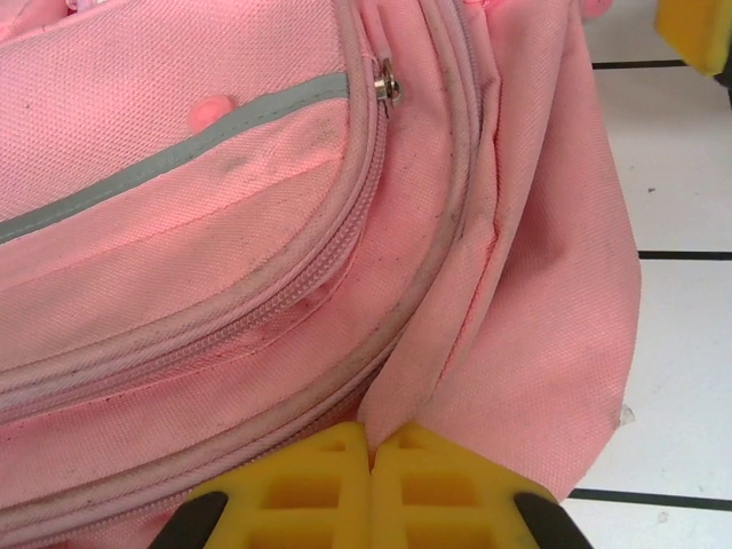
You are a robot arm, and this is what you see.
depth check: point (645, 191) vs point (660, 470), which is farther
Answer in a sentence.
Between point (645, 191) and point (660, 470), the one lying at greater depth is point (645, 191).
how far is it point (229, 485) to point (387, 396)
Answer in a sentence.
Taking depth into account, point (229, 485) and point (387, 396) are 3.1 cm apart.
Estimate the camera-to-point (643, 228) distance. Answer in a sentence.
Looking through the camera, point (643, 228) is about 20.3 cm away.
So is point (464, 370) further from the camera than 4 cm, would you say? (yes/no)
yes
